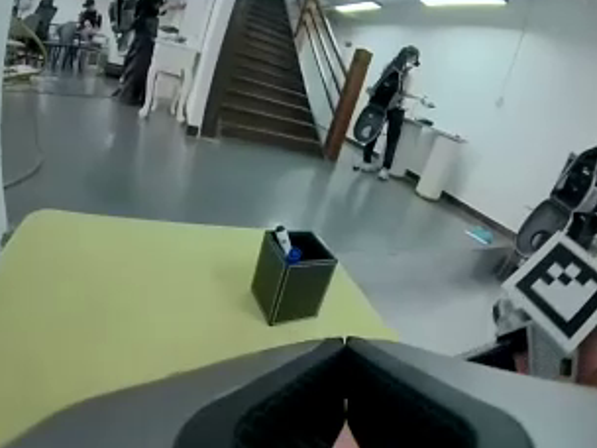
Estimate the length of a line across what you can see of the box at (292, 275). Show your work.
Real span: about 14.6 cm
Edges: (281, 322), (304, 230)
Span in pixels = sqrt((304 - 281)^2 + (322 - 230)^2) = 95 px
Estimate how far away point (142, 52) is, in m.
2.507
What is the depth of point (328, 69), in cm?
356.0
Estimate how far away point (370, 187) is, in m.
2.814
